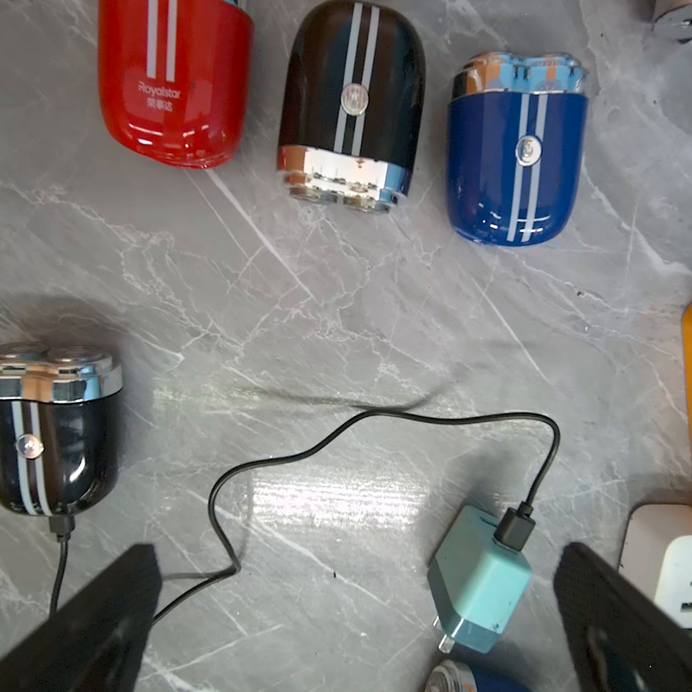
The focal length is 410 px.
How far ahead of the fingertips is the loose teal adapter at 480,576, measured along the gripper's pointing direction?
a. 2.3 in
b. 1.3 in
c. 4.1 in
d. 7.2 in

a

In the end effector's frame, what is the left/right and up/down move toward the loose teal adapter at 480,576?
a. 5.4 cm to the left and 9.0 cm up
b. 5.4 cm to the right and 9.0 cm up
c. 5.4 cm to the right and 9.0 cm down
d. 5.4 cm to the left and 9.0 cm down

c

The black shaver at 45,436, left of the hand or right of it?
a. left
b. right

a

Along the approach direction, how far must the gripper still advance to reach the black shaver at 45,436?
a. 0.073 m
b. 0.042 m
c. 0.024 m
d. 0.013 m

a

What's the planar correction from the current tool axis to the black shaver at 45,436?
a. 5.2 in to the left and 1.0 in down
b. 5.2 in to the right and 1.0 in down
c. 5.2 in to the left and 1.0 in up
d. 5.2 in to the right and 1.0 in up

a

